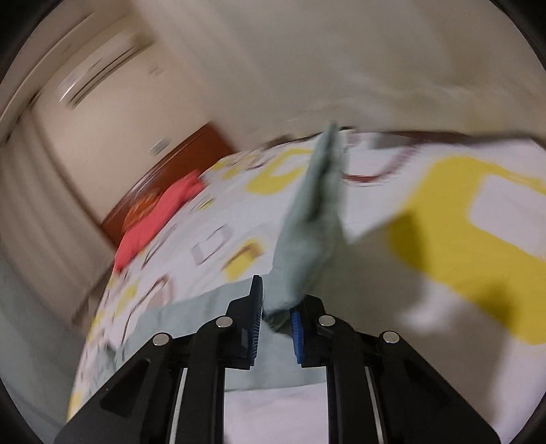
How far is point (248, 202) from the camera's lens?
0.59 meters

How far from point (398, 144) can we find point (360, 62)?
6.90 inches

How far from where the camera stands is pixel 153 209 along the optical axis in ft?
4.05

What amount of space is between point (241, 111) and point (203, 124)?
3.372 feet

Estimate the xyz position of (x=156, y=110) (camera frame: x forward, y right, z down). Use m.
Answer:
(1.400, -1.058, -1.050)

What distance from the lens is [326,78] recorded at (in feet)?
1.23

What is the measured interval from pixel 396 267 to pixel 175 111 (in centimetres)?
196.6

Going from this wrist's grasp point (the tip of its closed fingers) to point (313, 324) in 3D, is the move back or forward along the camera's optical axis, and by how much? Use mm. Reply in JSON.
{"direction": "back", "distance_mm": 57}

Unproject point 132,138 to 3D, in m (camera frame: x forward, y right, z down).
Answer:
(1.385, -1.255, -0.799)

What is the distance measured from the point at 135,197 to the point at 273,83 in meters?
1.54

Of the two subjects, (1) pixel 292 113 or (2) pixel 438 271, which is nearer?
(2) pixel 438 271

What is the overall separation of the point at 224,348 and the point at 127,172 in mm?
1958

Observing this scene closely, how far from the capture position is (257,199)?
0.56 m

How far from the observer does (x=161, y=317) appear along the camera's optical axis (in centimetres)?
35.9

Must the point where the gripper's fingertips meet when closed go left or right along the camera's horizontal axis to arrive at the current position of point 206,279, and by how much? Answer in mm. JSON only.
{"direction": "left", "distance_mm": 143}

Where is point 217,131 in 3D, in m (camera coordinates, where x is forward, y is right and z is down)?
(1.631, -0.512, -0.854)

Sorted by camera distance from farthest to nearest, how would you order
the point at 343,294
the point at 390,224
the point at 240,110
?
the point at 240,110, the point at 390,224, the point at 343,294

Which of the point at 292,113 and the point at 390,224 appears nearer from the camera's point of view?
the point at 390,224

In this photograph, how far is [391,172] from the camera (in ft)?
0.99

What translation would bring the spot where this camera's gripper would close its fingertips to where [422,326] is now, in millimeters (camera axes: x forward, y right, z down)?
(1, 121, 44)

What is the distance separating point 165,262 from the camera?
652 mm

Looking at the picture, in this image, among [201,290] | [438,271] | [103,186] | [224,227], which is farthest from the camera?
[103,186]

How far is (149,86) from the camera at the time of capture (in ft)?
4.24

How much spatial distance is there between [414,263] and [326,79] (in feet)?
1.40

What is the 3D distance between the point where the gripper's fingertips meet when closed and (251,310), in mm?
48

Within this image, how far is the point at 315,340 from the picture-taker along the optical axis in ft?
0.22

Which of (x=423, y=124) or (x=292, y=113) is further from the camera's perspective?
(x=292, y=113)
